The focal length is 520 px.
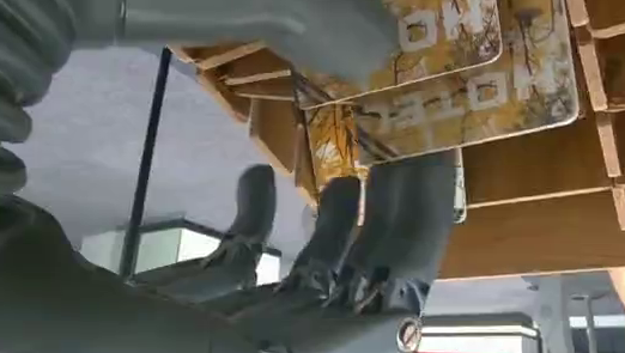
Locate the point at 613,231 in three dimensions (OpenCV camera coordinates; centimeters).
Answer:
(9.7, 1.7, 15.4)

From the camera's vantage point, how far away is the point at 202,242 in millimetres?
2983

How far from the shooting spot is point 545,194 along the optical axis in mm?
144

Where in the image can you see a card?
(444, 50)

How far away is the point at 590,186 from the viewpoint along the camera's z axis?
0.14 m

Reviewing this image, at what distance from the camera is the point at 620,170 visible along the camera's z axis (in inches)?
5.24

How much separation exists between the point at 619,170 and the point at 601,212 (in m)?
0.03

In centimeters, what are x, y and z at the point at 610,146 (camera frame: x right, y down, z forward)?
(7.8, -0.8, 12.7)

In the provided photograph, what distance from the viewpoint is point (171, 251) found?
9.384 ft

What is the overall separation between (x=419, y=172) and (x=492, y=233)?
0.06 meters

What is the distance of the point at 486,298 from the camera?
4.83m

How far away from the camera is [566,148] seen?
14.6 centimetres

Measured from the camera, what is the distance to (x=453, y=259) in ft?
0.58
